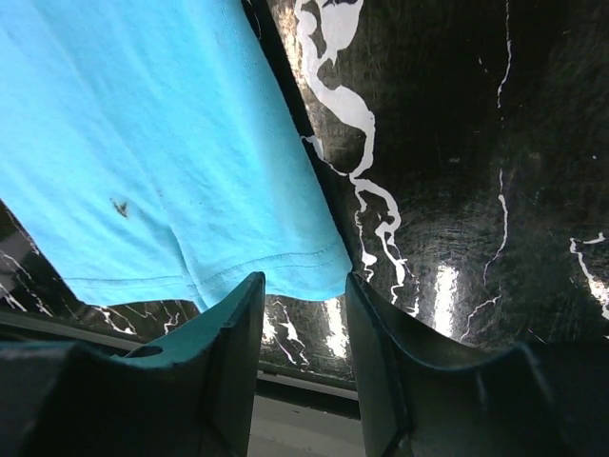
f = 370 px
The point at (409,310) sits 7.3 inches from the camera.
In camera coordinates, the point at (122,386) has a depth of 1.7 inches.
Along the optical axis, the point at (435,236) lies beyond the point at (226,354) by 3.0 inches.
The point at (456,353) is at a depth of 2.7 inches.
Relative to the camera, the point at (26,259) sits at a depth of 11.1 inches.
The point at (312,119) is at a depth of 5.6 inches.
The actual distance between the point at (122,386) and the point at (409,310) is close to 6.3 inches.
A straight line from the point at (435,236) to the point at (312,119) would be 2.7 inches long.
